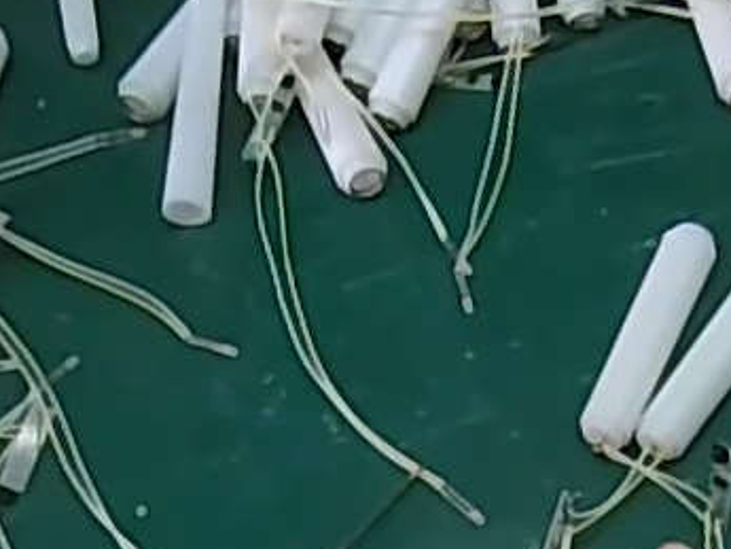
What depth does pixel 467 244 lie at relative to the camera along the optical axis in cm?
45.9

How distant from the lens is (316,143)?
489 mm

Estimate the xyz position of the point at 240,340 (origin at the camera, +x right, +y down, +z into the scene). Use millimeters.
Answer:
(-43, 23, 451)

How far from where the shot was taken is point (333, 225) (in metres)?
0.475

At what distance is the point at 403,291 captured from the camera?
1.489 feet

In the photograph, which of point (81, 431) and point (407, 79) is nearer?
point (81, 431)

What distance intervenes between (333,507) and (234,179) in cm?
14.6

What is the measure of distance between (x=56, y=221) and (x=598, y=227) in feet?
0.662

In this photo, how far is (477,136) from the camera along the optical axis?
491 mm

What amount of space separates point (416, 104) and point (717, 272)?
0.139m

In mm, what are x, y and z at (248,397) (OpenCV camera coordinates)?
(-39, 42, 435)

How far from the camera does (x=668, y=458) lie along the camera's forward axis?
0.385m

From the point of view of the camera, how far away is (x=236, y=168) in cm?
49.2

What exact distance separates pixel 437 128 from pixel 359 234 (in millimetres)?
57

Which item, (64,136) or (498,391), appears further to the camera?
(64,136)

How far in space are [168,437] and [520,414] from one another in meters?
0.117

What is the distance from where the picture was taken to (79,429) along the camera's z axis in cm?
43.6

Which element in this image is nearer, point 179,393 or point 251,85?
point 179,393

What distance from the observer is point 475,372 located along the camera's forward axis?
427 millimetres

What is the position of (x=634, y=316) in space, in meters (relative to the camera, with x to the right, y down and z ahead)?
(0.091, 0.014, 0.416)

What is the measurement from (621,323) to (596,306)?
1.6 centimetres
